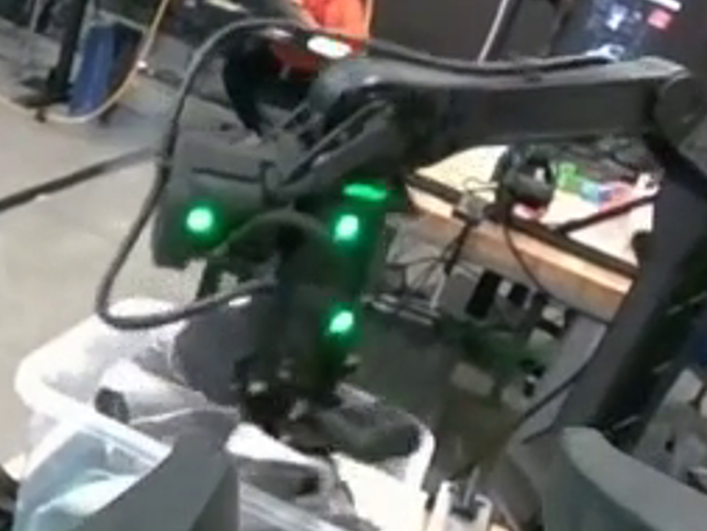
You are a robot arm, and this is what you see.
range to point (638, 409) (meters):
0.638
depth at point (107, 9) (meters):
4.167
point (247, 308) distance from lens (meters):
0.548
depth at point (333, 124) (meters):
0.505
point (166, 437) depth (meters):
0.550
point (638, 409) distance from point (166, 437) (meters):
0.327
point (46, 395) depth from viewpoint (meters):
0.544
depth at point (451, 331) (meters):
2.894
